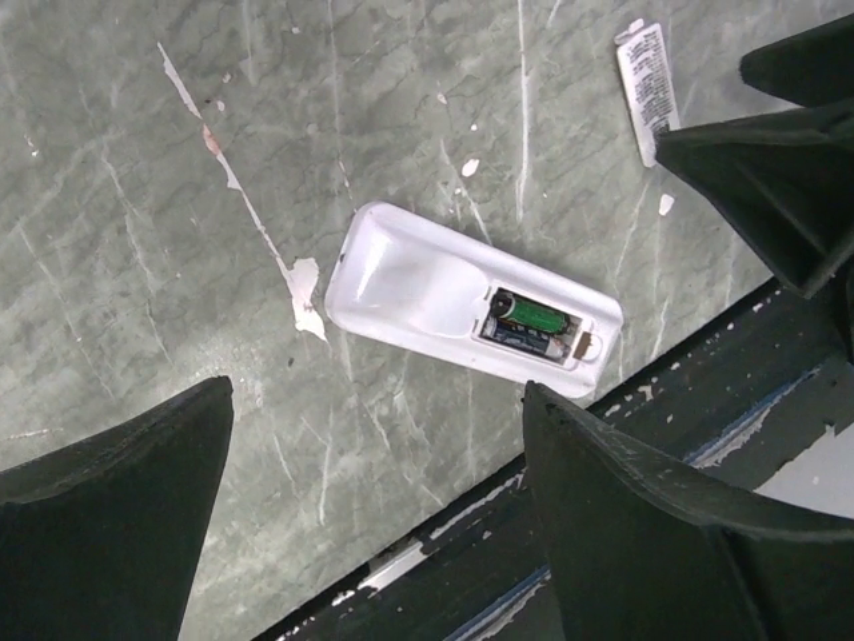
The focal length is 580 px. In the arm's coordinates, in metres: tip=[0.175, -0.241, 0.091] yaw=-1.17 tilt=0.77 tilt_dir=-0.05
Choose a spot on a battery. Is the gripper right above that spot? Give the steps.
Battery: pixel (511, 307)
Spot straight below the gripper: (303, 328)
Offset right in the image ≈ 0.079 m
Offset up in the image ≈ 0.008 m
Image right, in the arm's axes = (cos(yaw), sin(yaw)) = (cos(-1.17), sin(-1.17)) = (0.390, -0.921)
Image up, in the arm's axes = (-sin(yaw), cos(yaw)) = (0.921, 0.390)
Move = offset right · image right + offset up · image up = 0.079 · (0.390, -0.921) + 0.008 · (0.921, 0.390) = (0.038, -0.070) m
Target = tip + move = (0.175, -0.241) + (0.038, -0.070) = (0.213, -0.311) m
Distance to move = √(0.038² + (-0.070)²) = 0.080 m
Lined up (within 0.02 m)? 0.080 ≥ 0.02, so no
